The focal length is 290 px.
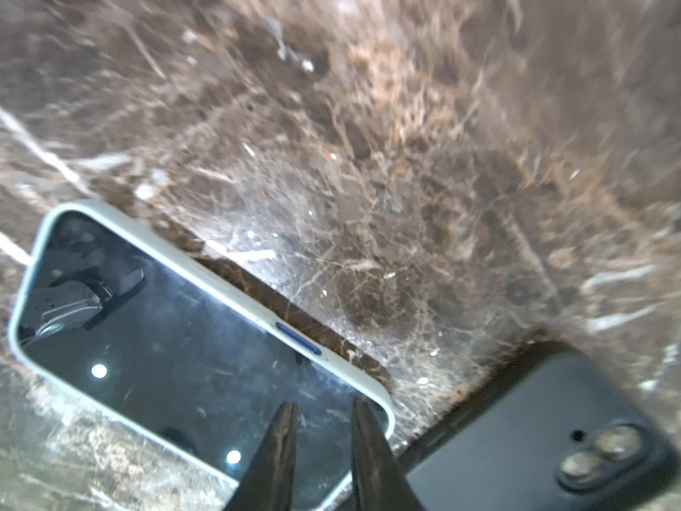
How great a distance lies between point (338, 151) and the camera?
100mm

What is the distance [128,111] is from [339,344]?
0.113 m

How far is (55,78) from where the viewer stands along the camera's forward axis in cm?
9.3

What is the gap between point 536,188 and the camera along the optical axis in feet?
0.339

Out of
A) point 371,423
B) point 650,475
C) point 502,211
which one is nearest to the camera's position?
point 371,423

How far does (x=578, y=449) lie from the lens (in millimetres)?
128

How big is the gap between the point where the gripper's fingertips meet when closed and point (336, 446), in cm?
4.2

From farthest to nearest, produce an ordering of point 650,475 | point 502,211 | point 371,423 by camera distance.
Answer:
point 650,475
point 502,211
point 371,423

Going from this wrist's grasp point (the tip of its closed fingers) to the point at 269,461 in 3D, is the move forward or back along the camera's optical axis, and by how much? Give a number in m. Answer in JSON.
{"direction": "back", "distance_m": 0.027}

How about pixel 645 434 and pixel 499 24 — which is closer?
pixel 499 24

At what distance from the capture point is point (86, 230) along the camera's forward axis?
0.095 m

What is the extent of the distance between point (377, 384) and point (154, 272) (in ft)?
0.318

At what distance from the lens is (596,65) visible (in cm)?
9.4

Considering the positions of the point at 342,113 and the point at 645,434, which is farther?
the point at 645,434

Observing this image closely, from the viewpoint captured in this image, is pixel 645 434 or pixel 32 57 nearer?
pixel 32 57

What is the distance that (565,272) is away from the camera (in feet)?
0.365

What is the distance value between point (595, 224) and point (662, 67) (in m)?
0.047

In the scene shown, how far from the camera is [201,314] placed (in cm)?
10.5

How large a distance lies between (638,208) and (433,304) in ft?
0.247

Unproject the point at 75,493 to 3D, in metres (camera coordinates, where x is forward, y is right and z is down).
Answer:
(0.143, -0.141, 0.118)

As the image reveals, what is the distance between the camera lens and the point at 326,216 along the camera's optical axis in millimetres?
106

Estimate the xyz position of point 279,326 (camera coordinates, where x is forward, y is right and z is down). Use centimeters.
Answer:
(11.0, -2.4, 2.6)

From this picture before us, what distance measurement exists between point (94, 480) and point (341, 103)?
0.207m

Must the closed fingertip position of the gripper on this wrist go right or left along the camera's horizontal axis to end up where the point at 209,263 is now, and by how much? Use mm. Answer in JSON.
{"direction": "left", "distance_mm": 46}

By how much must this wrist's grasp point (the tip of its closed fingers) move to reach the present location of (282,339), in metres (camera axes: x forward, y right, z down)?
(0.014, -0.016, -0.020)

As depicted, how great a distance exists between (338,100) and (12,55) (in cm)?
11.4

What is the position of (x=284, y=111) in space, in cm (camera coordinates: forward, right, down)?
(9.6, -2.0, -4.6)
